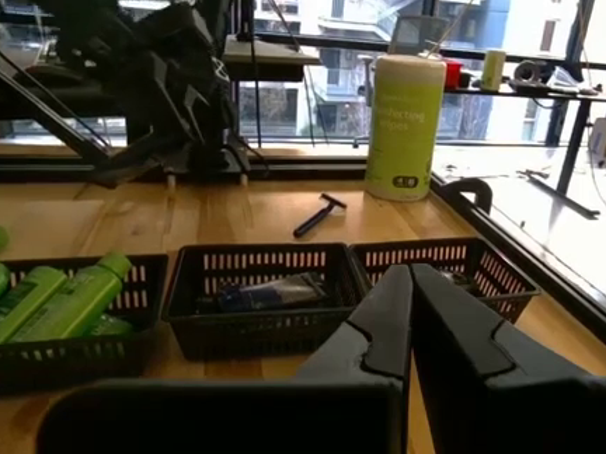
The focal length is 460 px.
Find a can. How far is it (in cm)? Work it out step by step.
Position in the image: (406, 128)
Opposite edges: (398, 201), (412, 55)
Apparent size = sqrt((412 - 398)**2 + (201 - 55)**2) = 147 px
Physical size ~ 21.6 cm
Distance from the camera = focal length * physical size / apparent size = 460 * 21.6 / 147 = 67.6 cm
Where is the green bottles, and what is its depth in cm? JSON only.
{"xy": [34, 304], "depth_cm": 32.7}
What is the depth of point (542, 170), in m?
3.73
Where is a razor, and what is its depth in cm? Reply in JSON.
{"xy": [319, 213], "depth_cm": 61.6}
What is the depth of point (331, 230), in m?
0.60
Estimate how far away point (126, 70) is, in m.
0.41
